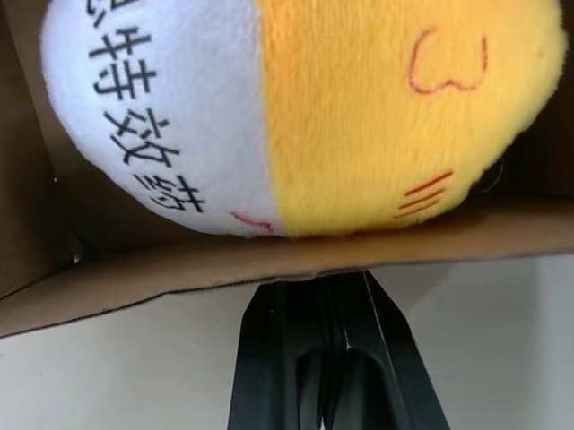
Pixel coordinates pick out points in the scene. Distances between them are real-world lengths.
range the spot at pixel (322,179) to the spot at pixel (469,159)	3 cm
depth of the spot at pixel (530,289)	10 cm
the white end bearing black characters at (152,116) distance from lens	6 cm
